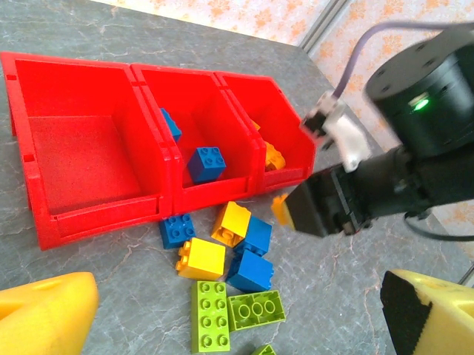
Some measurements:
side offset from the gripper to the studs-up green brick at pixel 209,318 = left 2.5 cm
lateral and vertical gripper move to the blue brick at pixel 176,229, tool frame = left 6.5 cm, down 11.3 cm
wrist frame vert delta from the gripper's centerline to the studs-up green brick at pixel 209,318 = down 16.6 cm
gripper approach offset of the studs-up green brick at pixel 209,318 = 11.9 cm
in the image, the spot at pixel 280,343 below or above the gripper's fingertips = below
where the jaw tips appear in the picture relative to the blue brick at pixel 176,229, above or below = below
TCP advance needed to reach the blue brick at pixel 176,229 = 18.6 cm
